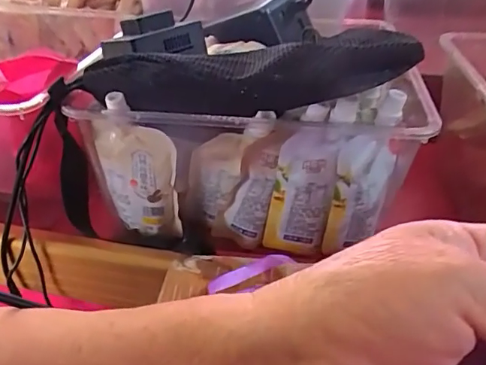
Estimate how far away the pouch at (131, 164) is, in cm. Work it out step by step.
Edges: (118, 92), (162, 235)
Real size ≈ 13.1 cm
Size in pixels = √((162 - 118)² + (235 - 92)²) = 150 px
Focal length ≈ 490 px
Distance from the camera = focal length · real size / size in pixels = 490 · 13.1 / 150 = 42.8 cm
